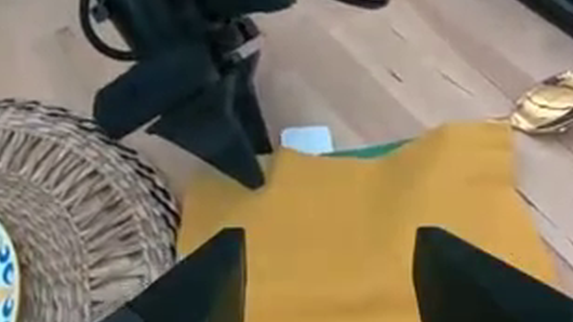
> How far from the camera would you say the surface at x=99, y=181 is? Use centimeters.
42.6
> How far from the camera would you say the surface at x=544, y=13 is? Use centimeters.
47.0
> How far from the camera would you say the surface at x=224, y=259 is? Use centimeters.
8.8
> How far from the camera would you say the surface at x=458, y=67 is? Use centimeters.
45.4
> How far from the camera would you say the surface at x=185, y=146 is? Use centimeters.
36.9
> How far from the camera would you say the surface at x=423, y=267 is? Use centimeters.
10.2
